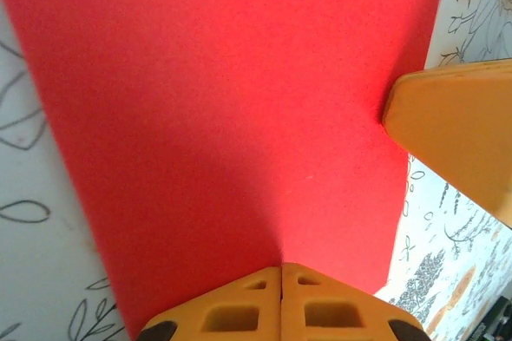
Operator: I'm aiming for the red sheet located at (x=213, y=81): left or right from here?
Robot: left
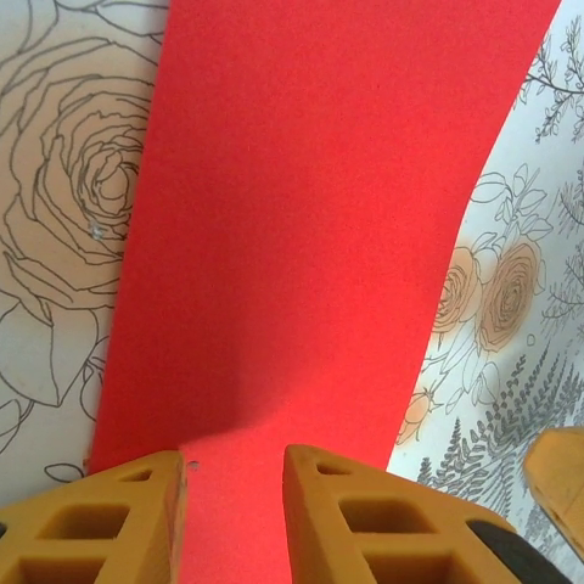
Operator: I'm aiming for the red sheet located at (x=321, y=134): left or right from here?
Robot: right
